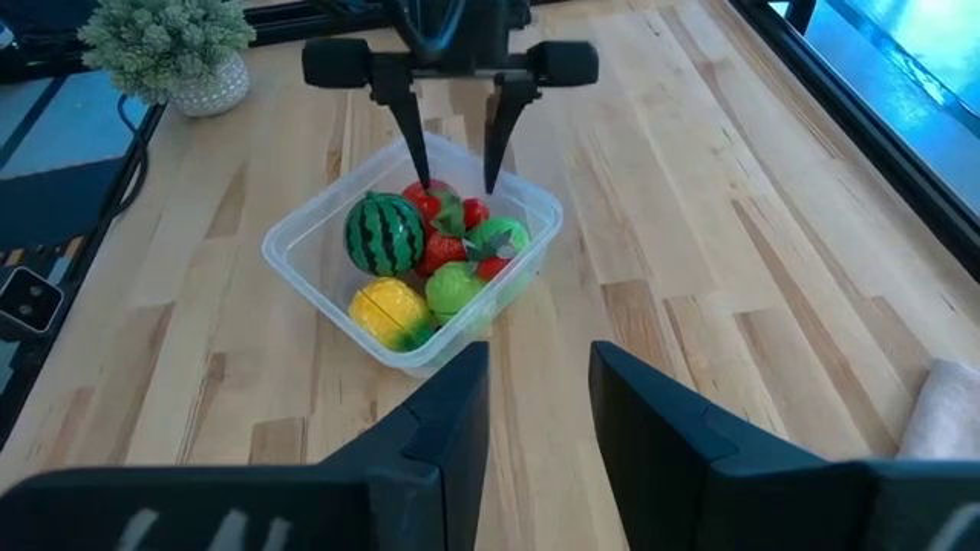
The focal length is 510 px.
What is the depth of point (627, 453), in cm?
8.4
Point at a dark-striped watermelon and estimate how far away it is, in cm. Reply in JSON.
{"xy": [383, 234], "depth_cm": 36.8}
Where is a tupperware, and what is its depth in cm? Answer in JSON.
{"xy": [539, 207], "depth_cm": 38.0}
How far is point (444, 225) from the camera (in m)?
0.380
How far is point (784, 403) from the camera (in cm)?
33.8
